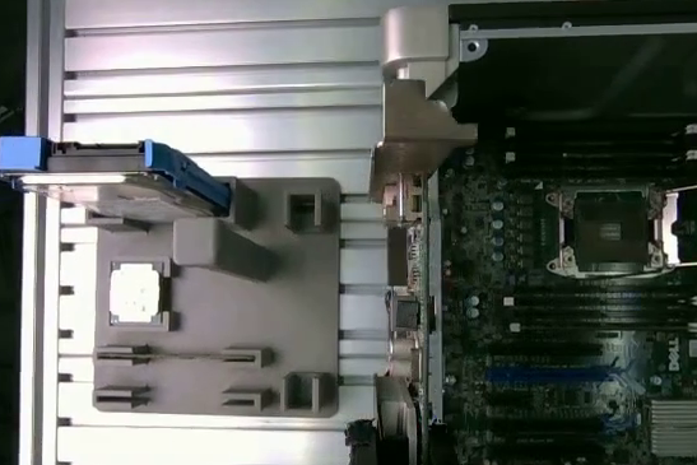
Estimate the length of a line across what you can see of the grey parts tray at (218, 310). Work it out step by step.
Real size ~ 21.3 cm
Edge pixels: (97, 294), (338, 299)
Size in pixels = sqrt((338 - 97)**2 + (299 - 294)**2) = 241 px
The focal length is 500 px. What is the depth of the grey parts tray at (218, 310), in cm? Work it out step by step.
Distance = focal length * real size / size in pixels = 500 * 21.3 / 241 = 44.2 cm
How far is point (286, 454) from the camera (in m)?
0.435
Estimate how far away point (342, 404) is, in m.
0.434
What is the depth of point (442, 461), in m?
0.126
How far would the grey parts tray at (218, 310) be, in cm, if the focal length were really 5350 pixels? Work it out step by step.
Distance = focal length * real size / size in pixels = 5350 * 21.3 / 241 = 472.8 cm
